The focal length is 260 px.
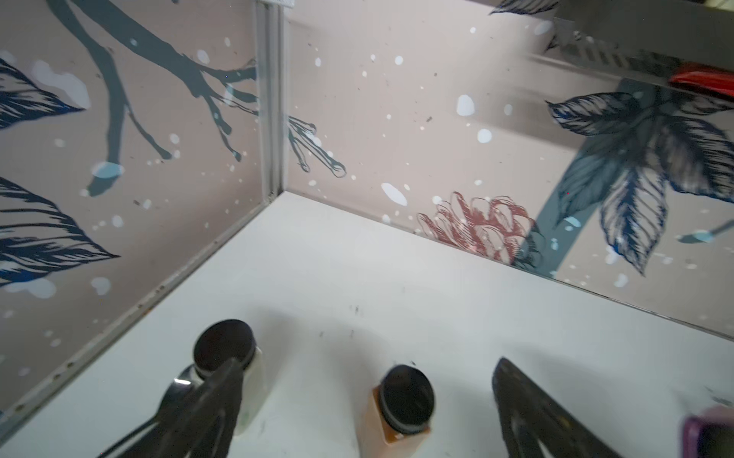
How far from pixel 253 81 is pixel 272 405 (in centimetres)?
47.1

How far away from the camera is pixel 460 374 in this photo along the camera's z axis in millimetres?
326

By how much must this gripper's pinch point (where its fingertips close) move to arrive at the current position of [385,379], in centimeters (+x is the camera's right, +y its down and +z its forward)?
(1.7, 6.2, 10.5)

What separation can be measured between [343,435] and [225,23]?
0.517 meters

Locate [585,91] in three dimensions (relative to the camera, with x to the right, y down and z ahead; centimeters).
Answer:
(33.9, -19.0, 39.7)

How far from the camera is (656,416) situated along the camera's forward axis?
33.2 centimetres

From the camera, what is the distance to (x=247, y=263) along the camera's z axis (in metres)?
0.396

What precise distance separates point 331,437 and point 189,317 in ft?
0.695

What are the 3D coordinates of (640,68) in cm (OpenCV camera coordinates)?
(28.0, -14.7, 26.1)

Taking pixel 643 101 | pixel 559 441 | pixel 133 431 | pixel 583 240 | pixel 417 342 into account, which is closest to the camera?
pixel 559 441

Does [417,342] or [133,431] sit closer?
[133,431]

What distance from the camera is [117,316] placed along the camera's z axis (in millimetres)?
343

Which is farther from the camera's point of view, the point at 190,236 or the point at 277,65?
the point at 277,65

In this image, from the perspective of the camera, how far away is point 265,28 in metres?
0.437

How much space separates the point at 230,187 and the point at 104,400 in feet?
1.074

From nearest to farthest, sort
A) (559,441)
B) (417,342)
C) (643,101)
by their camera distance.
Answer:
(559,441)
(417,342)
(643,101)

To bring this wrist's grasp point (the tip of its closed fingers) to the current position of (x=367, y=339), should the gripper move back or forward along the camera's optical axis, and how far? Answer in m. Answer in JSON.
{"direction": "forward", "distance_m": 0.244}

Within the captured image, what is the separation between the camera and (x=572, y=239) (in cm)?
50.3

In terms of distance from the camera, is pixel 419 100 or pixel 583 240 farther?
pixel 583 240

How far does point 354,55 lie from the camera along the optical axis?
17.76 inches

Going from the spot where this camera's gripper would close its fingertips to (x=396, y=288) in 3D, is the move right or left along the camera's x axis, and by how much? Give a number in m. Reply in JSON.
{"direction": "right", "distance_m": 0.050}

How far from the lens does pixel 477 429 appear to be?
283 mm

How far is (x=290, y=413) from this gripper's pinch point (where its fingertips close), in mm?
224

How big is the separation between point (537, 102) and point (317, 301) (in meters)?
0.455

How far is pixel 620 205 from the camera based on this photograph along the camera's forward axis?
1.498 ft

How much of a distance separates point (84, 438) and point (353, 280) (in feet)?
1.001

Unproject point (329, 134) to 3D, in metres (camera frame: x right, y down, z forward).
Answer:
(-0.073, -0.170, 0.529)
